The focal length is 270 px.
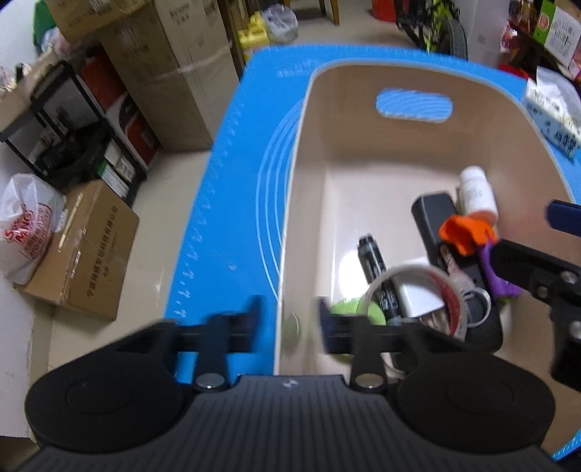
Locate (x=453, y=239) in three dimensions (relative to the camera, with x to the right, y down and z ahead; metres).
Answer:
(0.138, 0.003, 0.202)

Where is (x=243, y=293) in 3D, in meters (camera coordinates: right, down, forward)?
(-0.044, 0.052, 0.243)

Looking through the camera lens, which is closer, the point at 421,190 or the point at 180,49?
the point at 421,190

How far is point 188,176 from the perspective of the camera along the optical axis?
3.118 feet

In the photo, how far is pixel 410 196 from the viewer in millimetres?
266

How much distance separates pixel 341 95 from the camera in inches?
8.78

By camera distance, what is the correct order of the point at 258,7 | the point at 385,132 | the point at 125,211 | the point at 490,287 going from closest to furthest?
1. the point at 490,287
2. the point at 385,132
3. the point at 125,211
4. the point at 258,7

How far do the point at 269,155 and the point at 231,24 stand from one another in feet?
3.33

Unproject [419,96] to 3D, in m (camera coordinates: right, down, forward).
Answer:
(0.198, -0.217, 0.344)

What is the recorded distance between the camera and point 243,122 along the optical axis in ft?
1.14

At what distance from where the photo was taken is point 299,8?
1710mm

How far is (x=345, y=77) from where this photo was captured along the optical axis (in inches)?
8.19

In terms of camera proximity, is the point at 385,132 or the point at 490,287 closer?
the point at 490,287

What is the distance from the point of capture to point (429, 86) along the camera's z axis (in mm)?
204

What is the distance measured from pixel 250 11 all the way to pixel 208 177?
5.269 ft

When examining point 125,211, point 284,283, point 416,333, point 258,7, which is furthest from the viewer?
point 258,7

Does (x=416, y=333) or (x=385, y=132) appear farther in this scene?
(x=385, y=132)

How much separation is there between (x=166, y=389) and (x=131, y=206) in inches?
41.96

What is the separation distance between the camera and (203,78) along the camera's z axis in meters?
0.77

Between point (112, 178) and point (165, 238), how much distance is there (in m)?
0.31

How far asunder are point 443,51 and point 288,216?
32.91 inches

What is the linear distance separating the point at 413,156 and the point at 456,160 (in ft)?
0.18

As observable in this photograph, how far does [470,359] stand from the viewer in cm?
5.8
